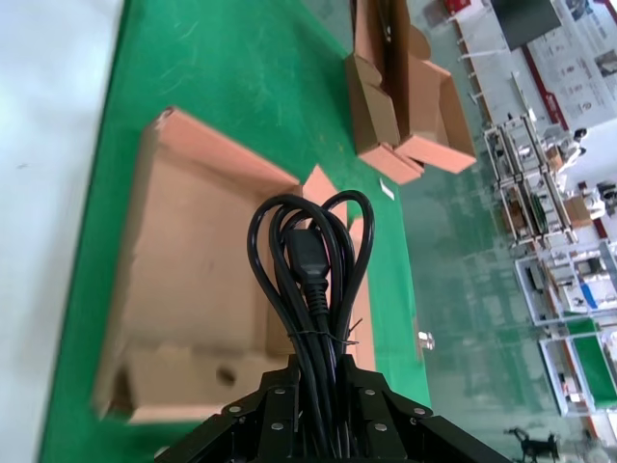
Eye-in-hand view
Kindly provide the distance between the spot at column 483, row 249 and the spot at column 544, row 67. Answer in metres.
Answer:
About 3.459m
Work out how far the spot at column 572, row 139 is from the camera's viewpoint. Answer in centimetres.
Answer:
About 484.6cm
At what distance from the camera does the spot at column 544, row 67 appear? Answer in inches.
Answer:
About 215.5in
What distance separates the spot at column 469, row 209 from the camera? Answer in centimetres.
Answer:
About 390.1cm
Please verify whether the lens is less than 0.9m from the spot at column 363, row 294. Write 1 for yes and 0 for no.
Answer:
1
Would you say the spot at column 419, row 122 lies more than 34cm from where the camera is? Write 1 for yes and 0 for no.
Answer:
1
